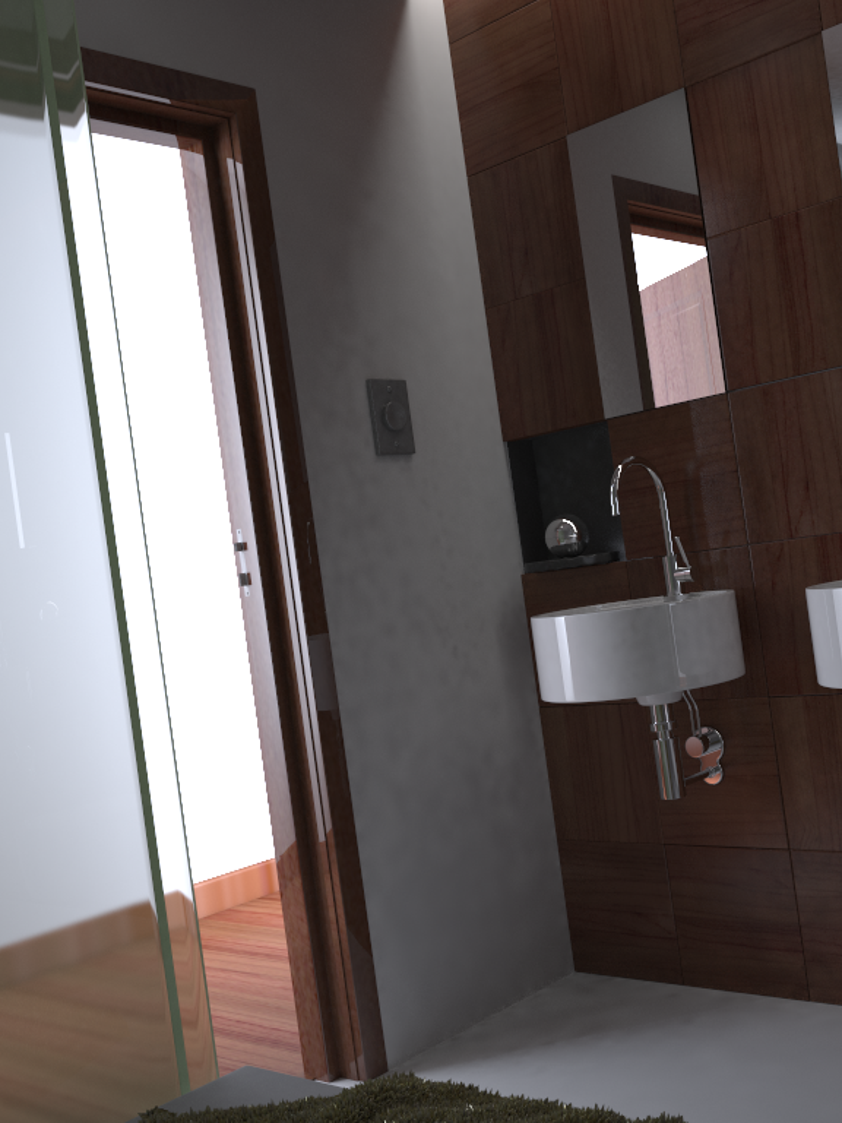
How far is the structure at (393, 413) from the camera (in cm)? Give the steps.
Endpoints: (385, 379), (396, 455)
Real span ≈ 16.7 cm
Apparent span = √((396 - 385)² + (455 - 379)²) = 77 px
Focal length ≈ 1300 px
Depth = focal length · real span / apparent span = 1300 · 16.7 / 77 = 281.9 cm
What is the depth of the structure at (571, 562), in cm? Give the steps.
Endpoints: (523, 569), (619, 555)
Real span ≈ 22.2 cm
Apparent span = √((619 - 523)² + (569 - 555)²) = 97 px
Depth = focal length · real span / apparent span = 1300 · 22.2 / 97 = 297.5 cm
